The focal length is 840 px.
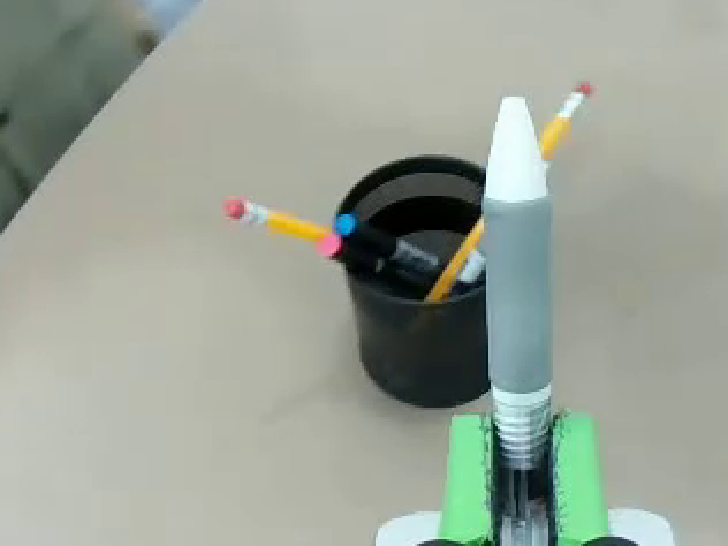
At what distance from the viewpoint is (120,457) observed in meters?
0.412

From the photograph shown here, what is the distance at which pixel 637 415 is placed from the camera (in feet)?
1.290

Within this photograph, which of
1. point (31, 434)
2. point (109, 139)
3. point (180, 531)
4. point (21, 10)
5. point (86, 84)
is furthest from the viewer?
point (86, 84)

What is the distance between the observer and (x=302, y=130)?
52.9 cm

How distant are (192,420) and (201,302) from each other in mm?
71

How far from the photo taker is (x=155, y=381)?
0.435m

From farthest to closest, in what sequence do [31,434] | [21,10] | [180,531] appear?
[21,10] > [31,434] > [180,531]

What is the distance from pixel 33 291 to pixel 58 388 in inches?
2.79

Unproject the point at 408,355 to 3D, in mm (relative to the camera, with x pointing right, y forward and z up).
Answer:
(19, 369, -37)

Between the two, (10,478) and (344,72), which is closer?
(10,478)

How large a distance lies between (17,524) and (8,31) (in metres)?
0.426

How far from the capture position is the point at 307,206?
49.3 centimetres

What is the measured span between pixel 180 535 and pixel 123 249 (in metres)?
0.181

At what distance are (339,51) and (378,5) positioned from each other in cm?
5.7

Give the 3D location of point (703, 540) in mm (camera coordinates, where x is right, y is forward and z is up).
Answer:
(154, 352, -127)

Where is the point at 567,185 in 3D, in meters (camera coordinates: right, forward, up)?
(0.120, 0.481, 0.052)

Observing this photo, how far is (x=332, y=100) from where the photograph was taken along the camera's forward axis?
540 mm

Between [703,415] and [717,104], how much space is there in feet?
0.747

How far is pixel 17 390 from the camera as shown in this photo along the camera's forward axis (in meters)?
0.441

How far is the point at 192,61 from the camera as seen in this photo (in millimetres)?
579

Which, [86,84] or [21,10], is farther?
[86,84]

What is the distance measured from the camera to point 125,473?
40.7 cm

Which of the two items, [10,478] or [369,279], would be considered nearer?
[369,279]
